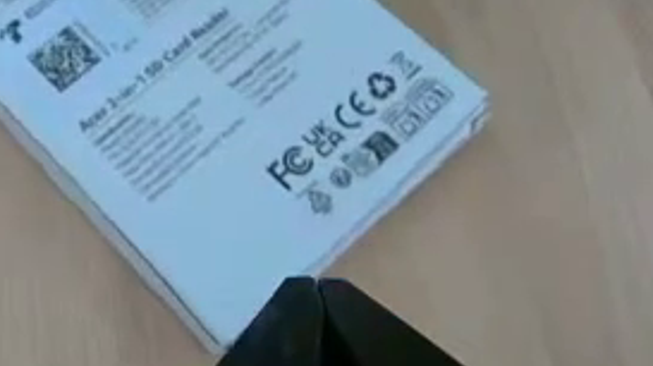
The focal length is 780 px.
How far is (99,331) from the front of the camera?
16.8 centimetres

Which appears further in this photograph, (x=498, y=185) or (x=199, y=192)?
(x=498, y=185)

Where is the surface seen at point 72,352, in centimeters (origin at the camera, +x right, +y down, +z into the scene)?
(-5.6, 3.8, 16.6)

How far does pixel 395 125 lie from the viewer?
7.06 inches

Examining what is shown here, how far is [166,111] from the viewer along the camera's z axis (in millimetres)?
174

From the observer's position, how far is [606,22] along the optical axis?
21.6cm

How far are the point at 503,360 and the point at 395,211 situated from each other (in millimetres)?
41

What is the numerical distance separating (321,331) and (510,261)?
0.109m

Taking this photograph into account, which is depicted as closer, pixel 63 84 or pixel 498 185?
pixel 63 84

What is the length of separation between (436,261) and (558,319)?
0.098ft

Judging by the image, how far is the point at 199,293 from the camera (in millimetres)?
160

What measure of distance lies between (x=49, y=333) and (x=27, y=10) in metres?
0.077

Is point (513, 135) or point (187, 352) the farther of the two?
point (513, 135)

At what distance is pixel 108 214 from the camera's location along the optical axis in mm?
164

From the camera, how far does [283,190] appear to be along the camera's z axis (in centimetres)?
17.0

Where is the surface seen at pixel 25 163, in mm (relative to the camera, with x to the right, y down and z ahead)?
(-73, -5, 181)

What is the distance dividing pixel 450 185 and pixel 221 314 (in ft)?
0.219

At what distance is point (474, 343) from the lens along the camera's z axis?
0.587 ft

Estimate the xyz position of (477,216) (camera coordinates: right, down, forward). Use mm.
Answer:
(35, 8, 191)

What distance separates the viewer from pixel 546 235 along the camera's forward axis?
0.627ft
